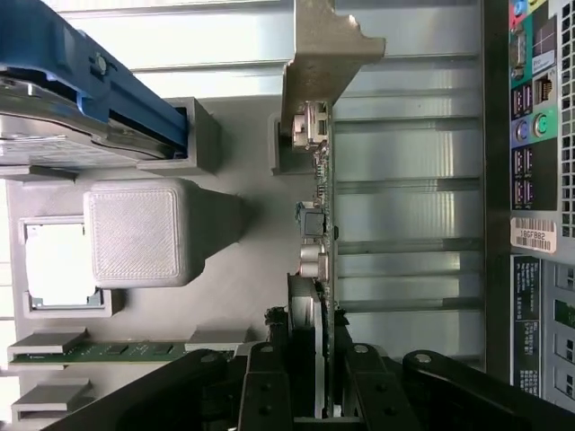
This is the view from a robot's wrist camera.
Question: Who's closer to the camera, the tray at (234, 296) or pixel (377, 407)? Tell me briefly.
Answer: Looks like pixel (377, 407).

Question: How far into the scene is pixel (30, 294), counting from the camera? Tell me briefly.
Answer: Roughly 22 cm from the viewpoint.

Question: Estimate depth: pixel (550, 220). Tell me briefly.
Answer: 18 cm.

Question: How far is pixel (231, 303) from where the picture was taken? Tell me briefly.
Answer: Around 23 cm.

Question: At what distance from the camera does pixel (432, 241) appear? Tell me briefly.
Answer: Estimated at 23 cm.

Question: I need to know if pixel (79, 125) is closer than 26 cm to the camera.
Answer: Yep

